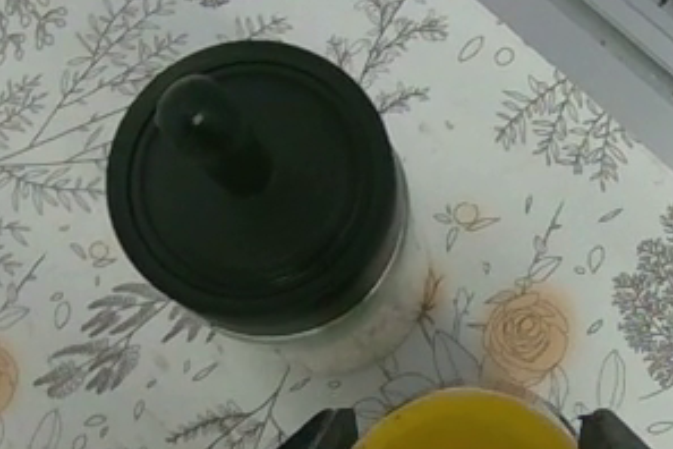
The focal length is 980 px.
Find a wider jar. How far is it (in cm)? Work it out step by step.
Position in the image: (259, 193)
Endpoints: (220, 331), (337, 68)
Size in the image = √((337 − 220)² + (331 − 68)²) = 288 px
Real size ≈ 6.3 cm
Distance from the camera = focal length × real size ÷ size in the image = 980 × 6.3 ÷ 288 = 21.4 cm
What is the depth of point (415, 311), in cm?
31.0
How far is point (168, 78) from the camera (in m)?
0.209
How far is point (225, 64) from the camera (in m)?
0.208
